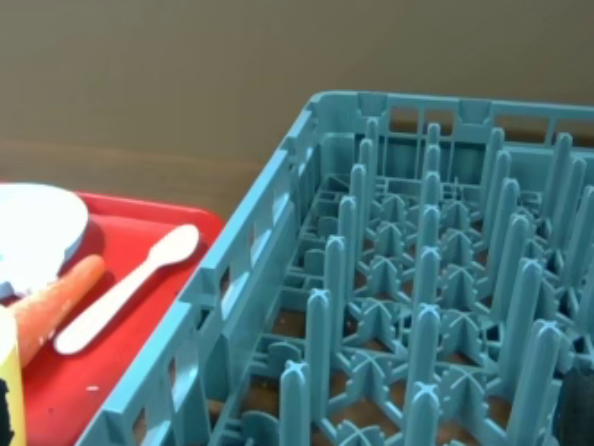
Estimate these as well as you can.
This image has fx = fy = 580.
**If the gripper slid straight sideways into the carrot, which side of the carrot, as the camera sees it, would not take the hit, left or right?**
left

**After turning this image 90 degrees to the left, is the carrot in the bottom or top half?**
bottom

